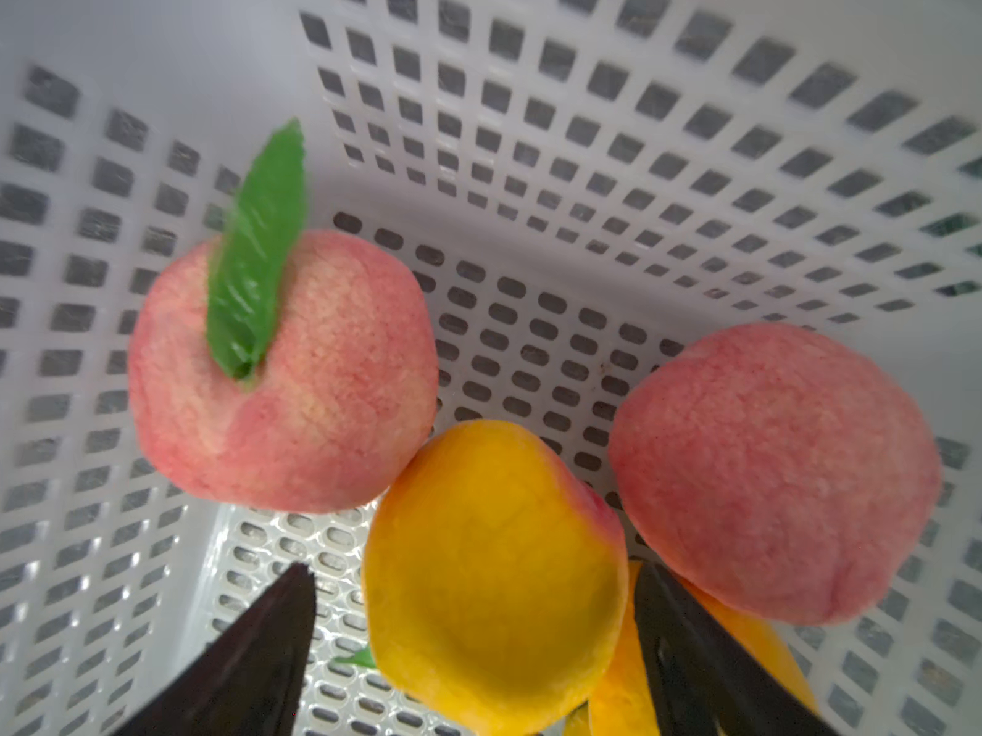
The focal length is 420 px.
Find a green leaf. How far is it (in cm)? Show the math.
Pixel: (265, 228)
Endpoints: (224, 238), (287, 255)
Span in pixels = √((287 - 224)² + (255 - 238)²) = 65 px
Actual span ≈ 1.3 cm
Distance from the camera = focal length × actual span / span in pixels = 420 × 1.3 / 65 = 8.4 cm
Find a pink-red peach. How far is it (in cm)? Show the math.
Pixel: (302, 441)
Endpoints: (129, 371), (437, 371)
Span in pixels = 437 - 129 = 308 px
Actual span ≈ 6.7 cm
Distance from the camera = focal length × actual span / span in pixels = 420 × 6.7 / 308 = 9.1 cm
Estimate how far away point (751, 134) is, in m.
0.079
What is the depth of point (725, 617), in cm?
11.3
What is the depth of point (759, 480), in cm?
9.1
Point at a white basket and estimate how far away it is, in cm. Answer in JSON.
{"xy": [643, 171], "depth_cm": 9.8}
